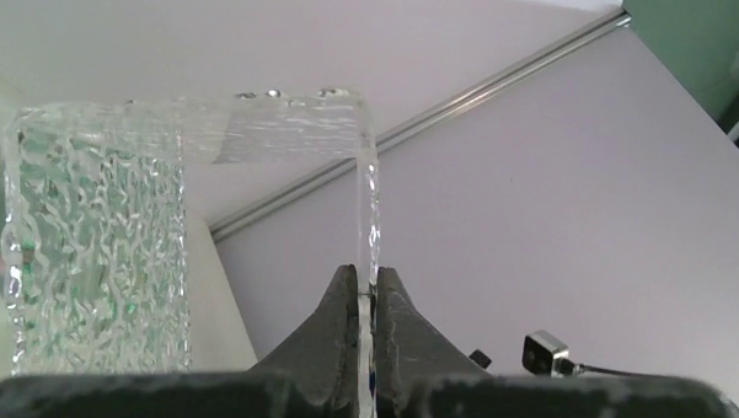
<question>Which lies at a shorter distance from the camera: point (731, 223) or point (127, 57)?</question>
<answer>point (127, 57)</answer>
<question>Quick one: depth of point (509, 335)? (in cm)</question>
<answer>90.1 centimetres</answer>
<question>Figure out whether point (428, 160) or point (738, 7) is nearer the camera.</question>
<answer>point (428, 160)</answer>
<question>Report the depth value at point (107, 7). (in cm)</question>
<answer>58.4 centimetres</answer>
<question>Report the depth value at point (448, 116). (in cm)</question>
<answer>105.4 centimetres</answer>
